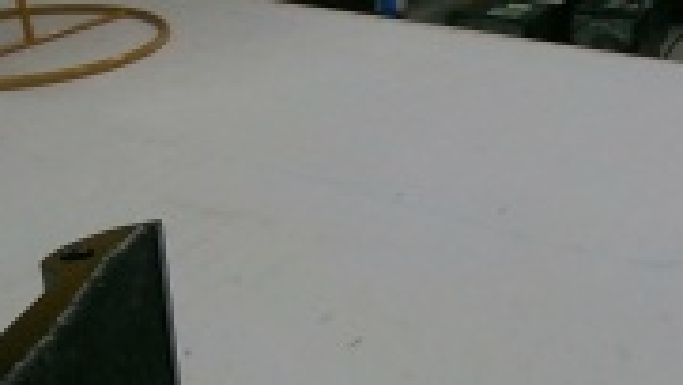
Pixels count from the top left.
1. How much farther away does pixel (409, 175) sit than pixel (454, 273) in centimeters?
6.3 centimetres.
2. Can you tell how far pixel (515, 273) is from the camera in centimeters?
24.2 centimetres.
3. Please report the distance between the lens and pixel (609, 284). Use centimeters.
23.4 centimetres.
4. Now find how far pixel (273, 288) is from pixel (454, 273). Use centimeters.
5.4 centimetres.
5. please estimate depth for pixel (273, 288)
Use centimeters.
24.3 centimetres.
